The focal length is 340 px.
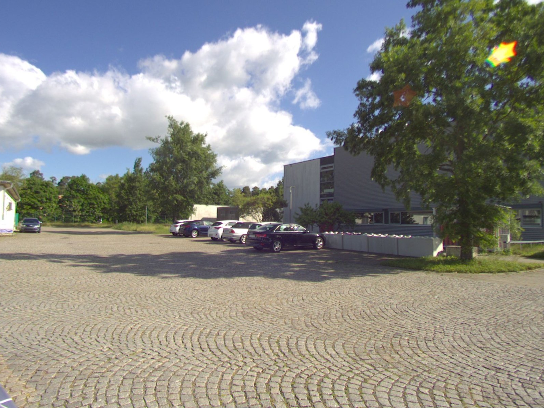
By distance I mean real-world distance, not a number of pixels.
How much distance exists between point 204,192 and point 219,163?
429 cm

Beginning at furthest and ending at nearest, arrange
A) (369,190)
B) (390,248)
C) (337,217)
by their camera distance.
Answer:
(369,190) > (337,217) > (390,248)

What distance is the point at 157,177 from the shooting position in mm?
34412

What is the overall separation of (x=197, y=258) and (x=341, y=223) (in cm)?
1498

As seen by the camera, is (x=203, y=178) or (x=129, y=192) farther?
(x=129, y=192)

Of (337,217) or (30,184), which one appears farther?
(30,184)

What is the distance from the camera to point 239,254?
16773mm

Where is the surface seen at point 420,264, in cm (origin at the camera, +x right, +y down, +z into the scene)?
(524, 208, 1251)

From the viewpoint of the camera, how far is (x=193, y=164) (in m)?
33.2

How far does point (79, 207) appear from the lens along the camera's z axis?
234 ft

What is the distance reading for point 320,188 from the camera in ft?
118

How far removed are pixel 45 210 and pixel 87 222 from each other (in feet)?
27.7

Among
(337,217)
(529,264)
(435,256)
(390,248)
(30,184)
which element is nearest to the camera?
(529,264)

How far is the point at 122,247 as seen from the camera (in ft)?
66.9

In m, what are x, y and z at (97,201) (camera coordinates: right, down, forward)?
(-39.50, -0.54, 73.88)

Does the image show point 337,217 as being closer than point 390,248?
No

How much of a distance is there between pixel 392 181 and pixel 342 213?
1321 cm

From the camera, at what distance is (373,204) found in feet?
99.7

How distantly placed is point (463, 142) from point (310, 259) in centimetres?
726

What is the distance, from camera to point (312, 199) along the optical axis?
36.8 metres

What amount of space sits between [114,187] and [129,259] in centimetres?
6828

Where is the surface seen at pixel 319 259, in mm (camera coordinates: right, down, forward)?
(1973, 2294, 14585)

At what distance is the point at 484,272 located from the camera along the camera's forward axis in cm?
1092
